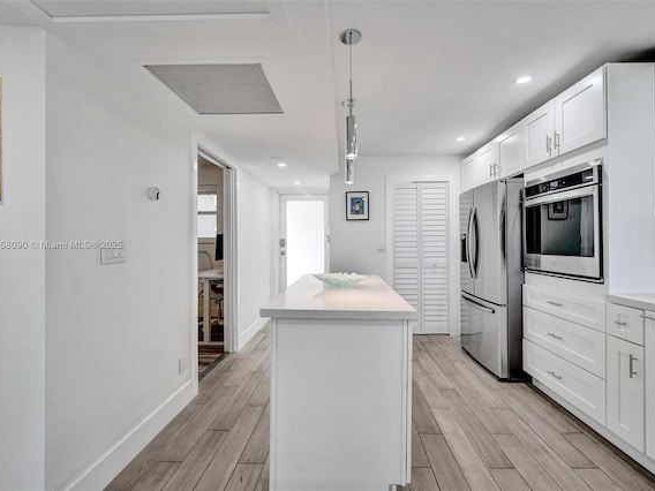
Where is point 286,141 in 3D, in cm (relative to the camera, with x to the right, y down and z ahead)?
(-34, -89, 303)

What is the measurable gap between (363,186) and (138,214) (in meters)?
2.90

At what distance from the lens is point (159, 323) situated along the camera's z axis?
7.59ft

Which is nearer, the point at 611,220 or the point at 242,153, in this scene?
the point at 611,220

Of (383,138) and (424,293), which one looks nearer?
(383,138)

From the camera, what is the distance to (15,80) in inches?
58.0

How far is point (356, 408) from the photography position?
1.58 meters

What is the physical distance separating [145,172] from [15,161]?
71 centimetres

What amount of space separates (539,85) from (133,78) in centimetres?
258

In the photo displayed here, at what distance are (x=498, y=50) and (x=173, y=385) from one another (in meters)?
2.96

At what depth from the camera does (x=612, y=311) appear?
6.32 ft

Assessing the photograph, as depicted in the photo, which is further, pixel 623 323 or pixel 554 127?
pixel 554 127

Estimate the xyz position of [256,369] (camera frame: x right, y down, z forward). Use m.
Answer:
(-0.66, 1.16, 3.34)

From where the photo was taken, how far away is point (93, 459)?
173 cm

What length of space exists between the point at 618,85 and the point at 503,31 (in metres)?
0.78

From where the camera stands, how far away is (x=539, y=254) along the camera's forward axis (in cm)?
265

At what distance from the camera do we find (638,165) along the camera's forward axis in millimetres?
1950

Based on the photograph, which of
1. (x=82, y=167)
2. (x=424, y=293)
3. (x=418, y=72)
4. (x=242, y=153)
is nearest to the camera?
(x=82, y=167)

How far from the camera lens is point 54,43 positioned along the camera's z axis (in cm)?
152

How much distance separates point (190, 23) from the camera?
4.57 ft

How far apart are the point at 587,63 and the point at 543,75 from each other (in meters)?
0.24

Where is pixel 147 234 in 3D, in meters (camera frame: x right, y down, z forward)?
(-1.08, -0.07, 2.17)

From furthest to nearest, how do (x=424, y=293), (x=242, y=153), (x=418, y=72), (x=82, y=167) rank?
(x=424, y=293)
(x=242, y=153)
(x=418, y=72)
(x=82, y=167)
